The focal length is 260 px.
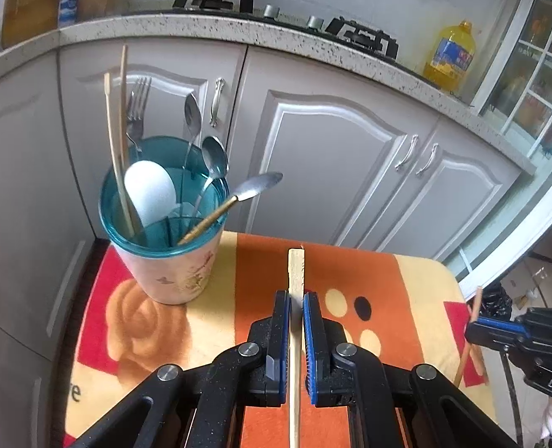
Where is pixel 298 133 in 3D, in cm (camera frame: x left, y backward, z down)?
(-4.6, -53.1, -19.5)

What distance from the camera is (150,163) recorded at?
0.631 ft

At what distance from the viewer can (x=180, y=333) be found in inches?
9.76

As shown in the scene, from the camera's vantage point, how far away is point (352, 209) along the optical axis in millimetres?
695

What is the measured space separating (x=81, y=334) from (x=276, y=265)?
0.26m

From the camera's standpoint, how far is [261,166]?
596 millimetres

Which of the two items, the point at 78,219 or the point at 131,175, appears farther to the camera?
the point at 78,219

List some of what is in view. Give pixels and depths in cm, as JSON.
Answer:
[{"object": "flat pale chopstick", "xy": [296, 270], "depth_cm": 12.2}, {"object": "yellow oil bottle", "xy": [452, 55], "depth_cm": 65.7}, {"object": "speckled countertop", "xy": [256, 30], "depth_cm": 35.5}, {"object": "cloth-covered table", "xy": [402, 283], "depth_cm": 37.1}]

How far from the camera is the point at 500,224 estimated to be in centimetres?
68.9

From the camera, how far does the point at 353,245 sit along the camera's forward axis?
81.6cm

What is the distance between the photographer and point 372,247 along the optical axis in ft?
2.72

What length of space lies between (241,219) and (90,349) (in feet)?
1.81

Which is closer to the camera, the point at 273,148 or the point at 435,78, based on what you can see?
the point at 273,148

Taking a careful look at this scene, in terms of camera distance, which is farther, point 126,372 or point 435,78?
point 435,78

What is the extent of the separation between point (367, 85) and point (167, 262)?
47.8cm

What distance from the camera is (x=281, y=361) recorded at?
74 mm

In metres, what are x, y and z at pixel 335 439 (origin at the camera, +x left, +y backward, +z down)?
(-0.058, -0.196, 0.224)

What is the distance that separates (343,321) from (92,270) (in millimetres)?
817
